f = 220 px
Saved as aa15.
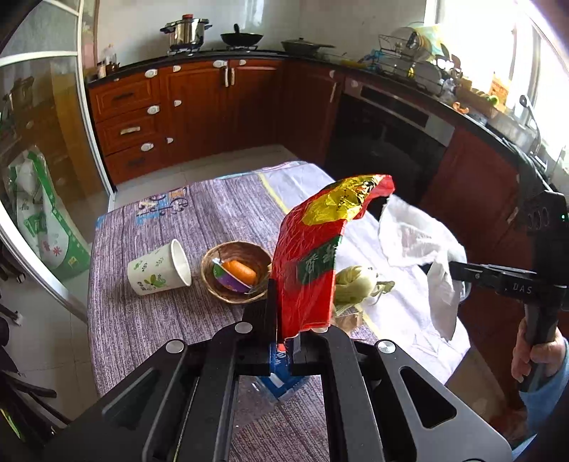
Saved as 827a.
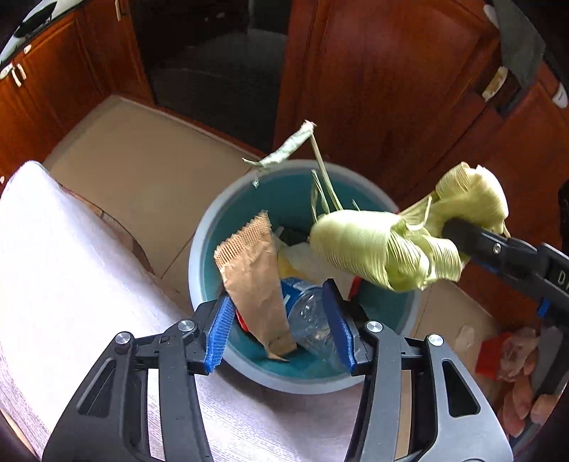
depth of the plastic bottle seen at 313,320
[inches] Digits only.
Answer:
8.3
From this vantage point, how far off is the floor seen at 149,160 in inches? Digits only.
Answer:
27.9
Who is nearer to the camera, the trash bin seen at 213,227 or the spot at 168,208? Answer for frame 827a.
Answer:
trash bin seen at 213,227
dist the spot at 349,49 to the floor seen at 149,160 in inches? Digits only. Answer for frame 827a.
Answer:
30.0
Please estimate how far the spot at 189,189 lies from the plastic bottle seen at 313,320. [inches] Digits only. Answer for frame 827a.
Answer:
24.3
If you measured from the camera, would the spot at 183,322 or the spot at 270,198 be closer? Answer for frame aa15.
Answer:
spot at 183,322
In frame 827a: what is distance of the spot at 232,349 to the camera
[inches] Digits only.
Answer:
6.2
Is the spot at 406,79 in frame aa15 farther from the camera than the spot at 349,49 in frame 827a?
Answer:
Yes.
